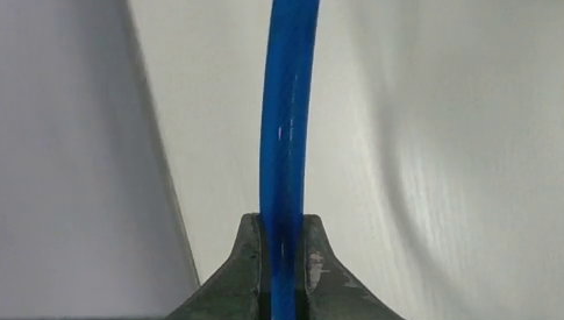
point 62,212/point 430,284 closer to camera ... Point 430,284.
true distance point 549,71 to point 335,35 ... 13.7 centimeters.
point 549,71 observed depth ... 30.5 centimeters.
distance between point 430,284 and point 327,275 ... 28.4 centimeters.
